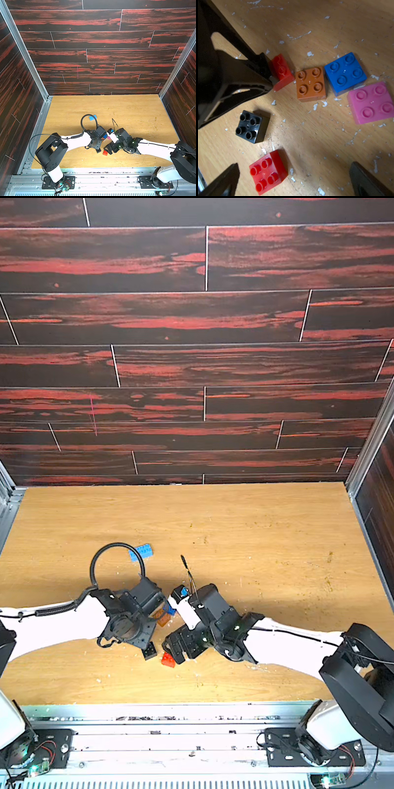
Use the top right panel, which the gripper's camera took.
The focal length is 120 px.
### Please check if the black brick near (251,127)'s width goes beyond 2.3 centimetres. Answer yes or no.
yes

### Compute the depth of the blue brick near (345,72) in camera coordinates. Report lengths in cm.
12.0 centimetres

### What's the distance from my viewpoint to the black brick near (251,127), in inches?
5.7 inches

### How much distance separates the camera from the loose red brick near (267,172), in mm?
127 millimetres

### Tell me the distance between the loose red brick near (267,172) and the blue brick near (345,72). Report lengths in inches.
5.1 inches

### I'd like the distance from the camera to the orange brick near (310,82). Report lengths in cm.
12.9 centimetres

